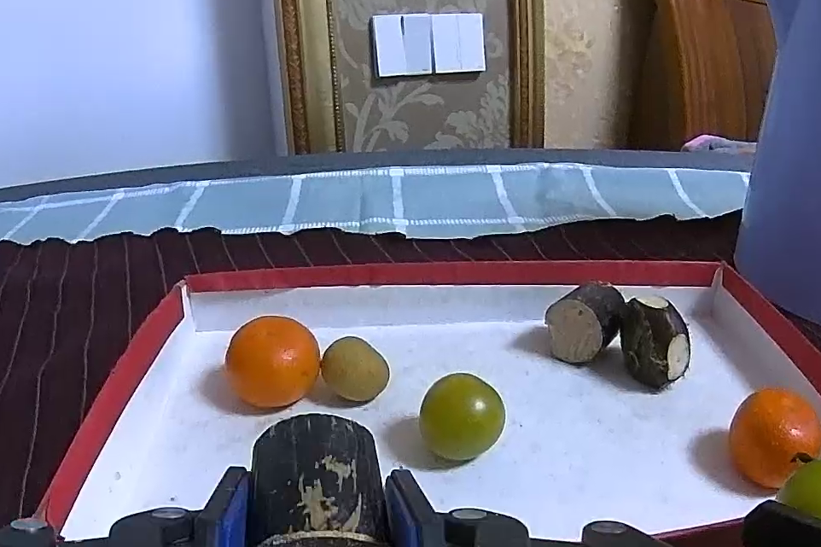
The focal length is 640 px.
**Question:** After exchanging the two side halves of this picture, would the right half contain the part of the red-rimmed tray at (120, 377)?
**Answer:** yes

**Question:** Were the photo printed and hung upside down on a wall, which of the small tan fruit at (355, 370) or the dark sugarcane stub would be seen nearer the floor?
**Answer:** the small tan fruit

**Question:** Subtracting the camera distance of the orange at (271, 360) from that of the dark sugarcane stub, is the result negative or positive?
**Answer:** negative

